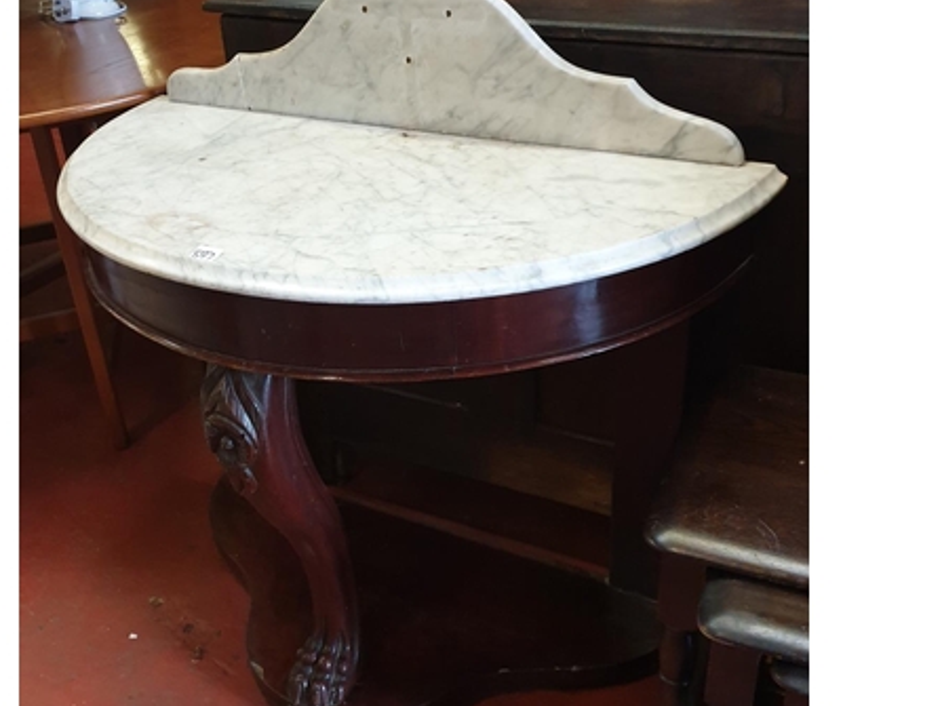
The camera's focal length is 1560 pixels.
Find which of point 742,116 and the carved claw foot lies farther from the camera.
carved claw foot
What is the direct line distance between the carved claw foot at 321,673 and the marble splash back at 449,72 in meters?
0.87
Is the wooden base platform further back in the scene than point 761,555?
Yes
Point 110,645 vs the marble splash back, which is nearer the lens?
marble splash back
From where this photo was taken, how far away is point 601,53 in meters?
1.99
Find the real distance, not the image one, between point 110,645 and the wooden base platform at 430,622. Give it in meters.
0.51
